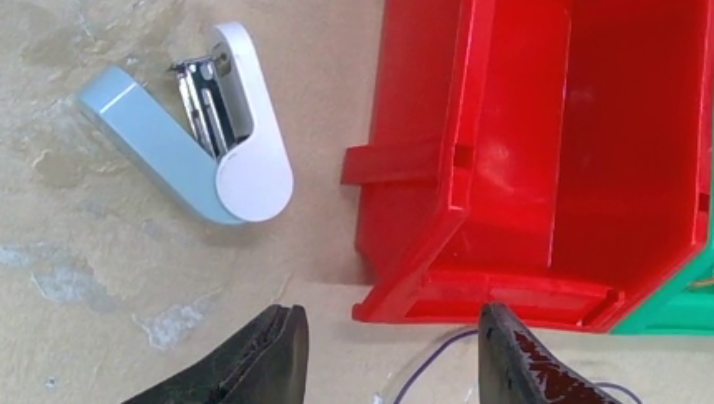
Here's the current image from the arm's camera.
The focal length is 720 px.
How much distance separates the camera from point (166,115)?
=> Approx. 22.7 centimeters.
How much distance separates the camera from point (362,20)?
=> Approx. 28.5 centimeters.
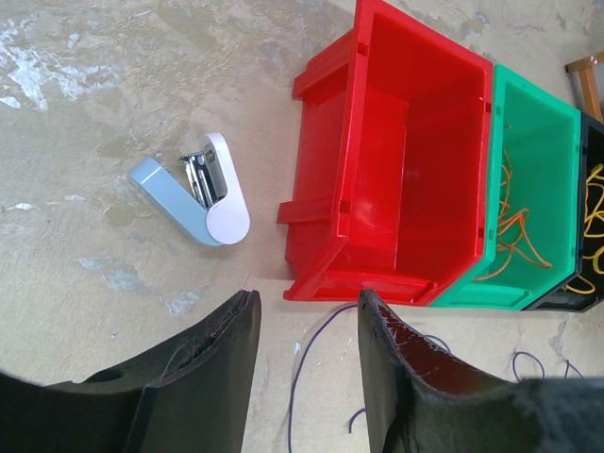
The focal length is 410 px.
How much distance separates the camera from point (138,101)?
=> Approx. 24.2 centimeters.
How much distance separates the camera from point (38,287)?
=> Approx. 21.6 centimeters.
